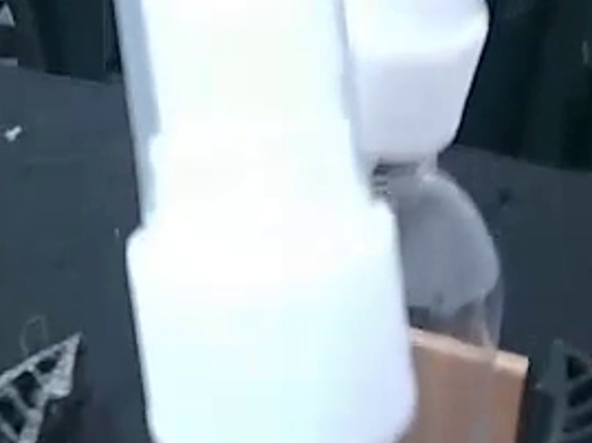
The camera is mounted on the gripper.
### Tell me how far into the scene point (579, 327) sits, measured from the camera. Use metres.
The distance from the camera to point (579, 327) is 0.281 m.

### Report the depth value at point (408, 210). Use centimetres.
The camera is separated from point (408, 210) by 13.9 cm.

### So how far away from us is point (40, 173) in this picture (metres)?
Point (40, 173) sits 0.358 m from the camera.

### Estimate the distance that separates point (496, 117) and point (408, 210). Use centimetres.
Point (408, 210) lies at a distance from point (496, 117) of about 60.0 cm.

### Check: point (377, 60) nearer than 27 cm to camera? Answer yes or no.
yes

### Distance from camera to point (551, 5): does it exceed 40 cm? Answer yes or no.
yes

